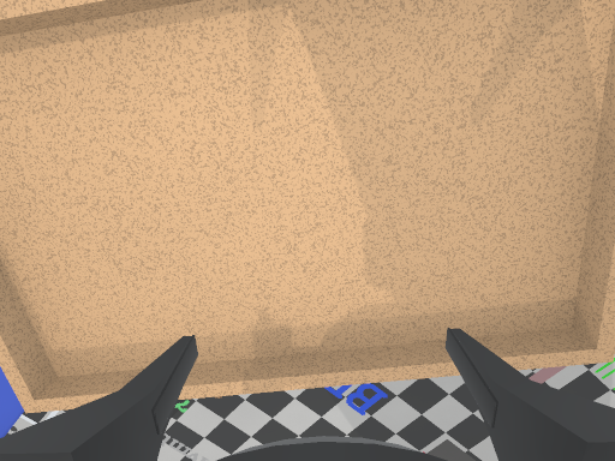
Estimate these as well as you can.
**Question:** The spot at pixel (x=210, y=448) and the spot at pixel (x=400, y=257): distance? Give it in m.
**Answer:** Best guess: 0.157 m.

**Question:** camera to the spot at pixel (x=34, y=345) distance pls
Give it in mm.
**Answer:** Looks like 167 mm.

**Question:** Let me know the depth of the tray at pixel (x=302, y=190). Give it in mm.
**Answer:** It's 141 mm away.

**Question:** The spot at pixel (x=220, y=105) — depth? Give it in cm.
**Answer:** Roughly 13.0 cm.

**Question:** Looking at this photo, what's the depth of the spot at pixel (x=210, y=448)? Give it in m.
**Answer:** 0.196 m or so.

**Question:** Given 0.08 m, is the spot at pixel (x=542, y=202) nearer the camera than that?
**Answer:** no

